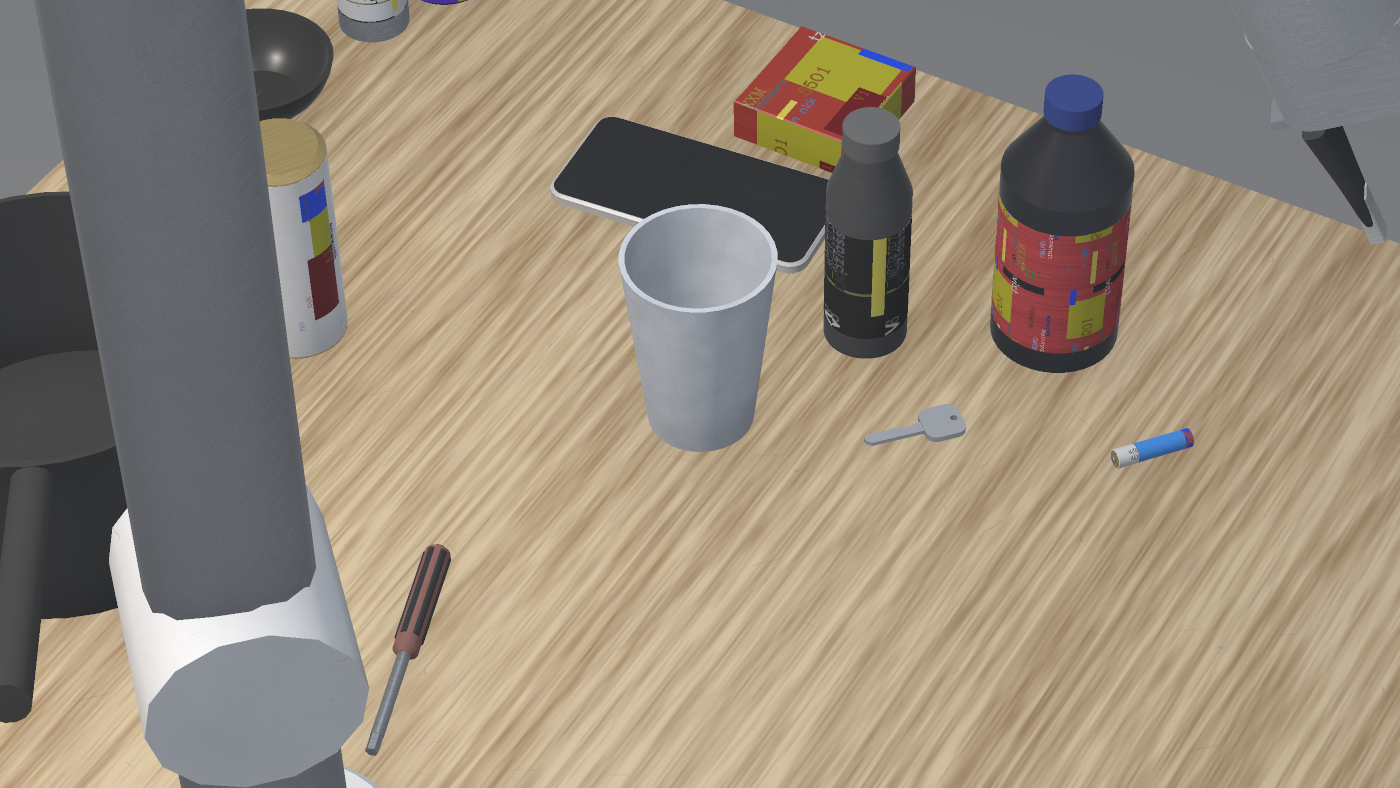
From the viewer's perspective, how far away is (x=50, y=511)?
62.40 inches

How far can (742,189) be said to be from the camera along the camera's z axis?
1.90 metres

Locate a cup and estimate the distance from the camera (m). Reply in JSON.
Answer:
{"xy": [699, 345], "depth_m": 1.692}

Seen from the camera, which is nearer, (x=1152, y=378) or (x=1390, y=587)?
(x=1390, y=587)

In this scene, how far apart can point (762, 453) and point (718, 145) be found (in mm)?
250

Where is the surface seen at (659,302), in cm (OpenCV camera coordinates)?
(-2.0, -4.6, 167.7)

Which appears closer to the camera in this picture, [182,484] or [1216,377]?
[182,484]

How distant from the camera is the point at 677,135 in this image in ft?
6.33

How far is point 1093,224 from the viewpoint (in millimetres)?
1724

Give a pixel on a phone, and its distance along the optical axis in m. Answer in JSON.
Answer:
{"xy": [687, 172], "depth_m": 1.906}

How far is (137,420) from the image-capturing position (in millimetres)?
1286

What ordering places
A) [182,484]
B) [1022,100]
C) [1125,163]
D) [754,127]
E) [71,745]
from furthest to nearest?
[1022,100]
[754,127]
[1125,163]
[71,745]
[182,484]

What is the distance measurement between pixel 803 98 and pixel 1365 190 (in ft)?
1.78

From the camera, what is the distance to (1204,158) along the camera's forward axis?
10.678 ft

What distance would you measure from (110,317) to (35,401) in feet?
1.82

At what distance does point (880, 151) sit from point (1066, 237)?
0.354 feet

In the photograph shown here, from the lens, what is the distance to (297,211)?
1.74m

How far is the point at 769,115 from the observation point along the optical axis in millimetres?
1912

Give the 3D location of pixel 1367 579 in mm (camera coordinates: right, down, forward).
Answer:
(340, 95, 1691)
